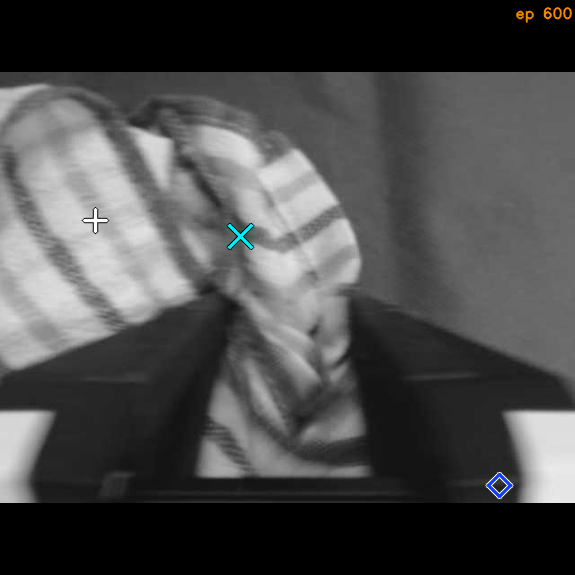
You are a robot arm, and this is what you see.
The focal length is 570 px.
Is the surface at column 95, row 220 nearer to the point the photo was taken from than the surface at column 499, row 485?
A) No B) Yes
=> A)
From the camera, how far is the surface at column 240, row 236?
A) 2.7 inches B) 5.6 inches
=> B)
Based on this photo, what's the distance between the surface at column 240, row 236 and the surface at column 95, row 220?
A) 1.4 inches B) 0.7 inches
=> A)
